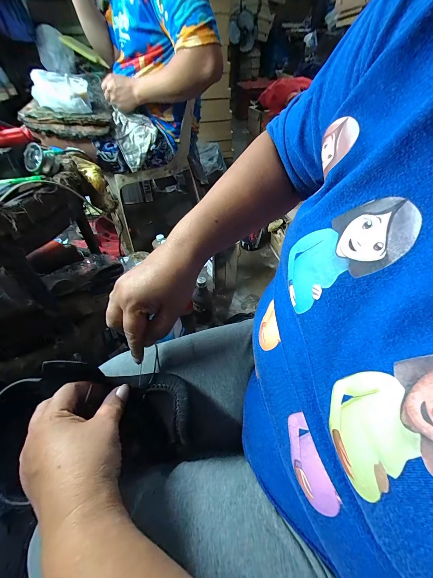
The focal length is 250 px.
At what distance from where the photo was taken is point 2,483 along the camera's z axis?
0.800 feet

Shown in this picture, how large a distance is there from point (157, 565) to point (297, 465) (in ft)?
0.328

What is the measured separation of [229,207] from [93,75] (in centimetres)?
165.9

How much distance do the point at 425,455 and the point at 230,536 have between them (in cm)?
18.7

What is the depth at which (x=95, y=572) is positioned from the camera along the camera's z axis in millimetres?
132

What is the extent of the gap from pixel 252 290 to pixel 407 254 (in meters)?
0.880

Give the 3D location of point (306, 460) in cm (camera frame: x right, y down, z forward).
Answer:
(5.8, 11.0, 16.0)

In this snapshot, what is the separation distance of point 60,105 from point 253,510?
1.006 m

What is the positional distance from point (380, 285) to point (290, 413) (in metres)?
0.104

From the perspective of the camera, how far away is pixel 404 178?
0.137m

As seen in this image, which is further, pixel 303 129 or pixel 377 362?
pixel 303 129

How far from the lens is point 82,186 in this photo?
1.553 feet

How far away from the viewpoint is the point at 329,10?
176.9 centimetres

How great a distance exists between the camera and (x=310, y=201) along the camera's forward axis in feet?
0.636

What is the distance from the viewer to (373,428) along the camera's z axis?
0.110 meters

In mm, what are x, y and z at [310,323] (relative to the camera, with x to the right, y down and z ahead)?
(60, 22, 160)

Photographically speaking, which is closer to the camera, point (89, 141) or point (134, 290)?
point (134, 290)

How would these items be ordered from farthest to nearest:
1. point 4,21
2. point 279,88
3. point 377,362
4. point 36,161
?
point 4,21 > point 279,88 > point 36,161 > point 377,362

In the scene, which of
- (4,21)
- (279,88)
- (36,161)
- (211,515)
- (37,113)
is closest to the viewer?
(211,515)

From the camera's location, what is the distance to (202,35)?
1.965ft

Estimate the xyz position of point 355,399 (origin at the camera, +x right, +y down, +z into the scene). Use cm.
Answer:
(6.9, 5.4, 12.2)

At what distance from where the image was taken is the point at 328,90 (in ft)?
0.685

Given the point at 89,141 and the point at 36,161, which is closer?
the point at 36,161
